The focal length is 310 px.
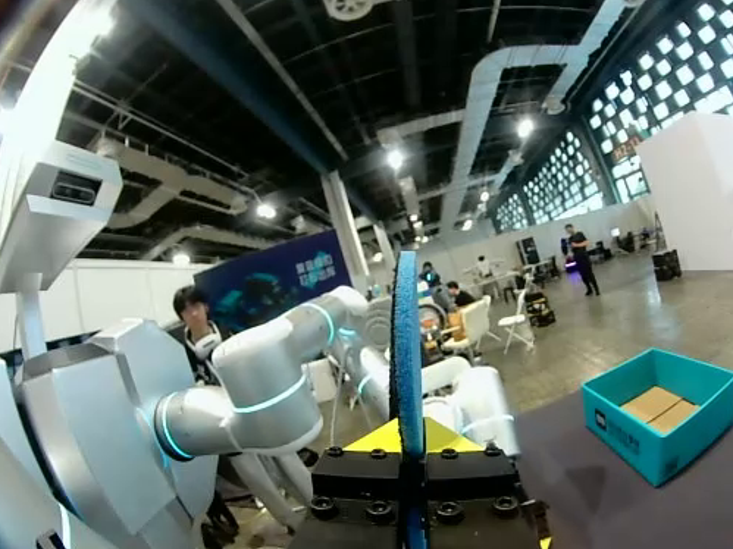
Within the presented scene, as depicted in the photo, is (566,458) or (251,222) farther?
(251,222)

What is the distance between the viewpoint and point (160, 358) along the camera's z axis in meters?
0.49

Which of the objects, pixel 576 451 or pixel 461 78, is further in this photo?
pixel 461 78

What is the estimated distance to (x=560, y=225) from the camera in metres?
6.40

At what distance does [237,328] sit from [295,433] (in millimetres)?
1679

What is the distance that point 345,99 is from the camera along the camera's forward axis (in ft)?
15.80

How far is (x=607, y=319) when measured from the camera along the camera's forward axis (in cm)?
330.1

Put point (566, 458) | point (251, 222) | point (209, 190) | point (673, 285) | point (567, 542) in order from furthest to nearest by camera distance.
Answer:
point (251, 222) → point (209, 190) → point (673, 285) → point (566, 458) → point (567, 542)

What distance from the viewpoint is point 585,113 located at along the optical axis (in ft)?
18.43

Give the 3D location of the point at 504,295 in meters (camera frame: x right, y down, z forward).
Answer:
(2.949, 0.426, 6.166)

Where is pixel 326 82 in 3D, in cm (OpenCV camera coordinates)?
(-75.0, -308.6, 428.7)

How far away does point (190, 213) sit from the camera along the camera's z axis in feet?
18.84

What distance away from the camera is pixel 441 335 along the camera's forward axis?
122.19 inches

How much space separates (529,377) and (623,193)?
19.555 ft

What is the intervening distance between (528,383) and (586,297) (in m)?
3.44

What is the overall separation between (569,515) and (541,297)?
15.290 ft

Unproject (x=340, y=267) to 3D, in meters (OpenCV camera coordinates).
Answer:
(-0.172, -0.044, 2.002)

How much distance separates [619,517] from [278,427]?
2.097 ft

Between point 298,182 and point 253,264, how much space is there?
16.447 ft

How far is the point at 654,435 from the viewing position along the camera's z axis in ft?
1.05

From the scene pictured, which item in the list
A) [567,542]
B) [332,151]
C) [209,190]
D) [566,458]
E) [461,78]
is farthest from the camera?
[332,151]

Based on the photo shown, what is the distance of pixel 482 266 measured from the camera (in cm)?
642.2
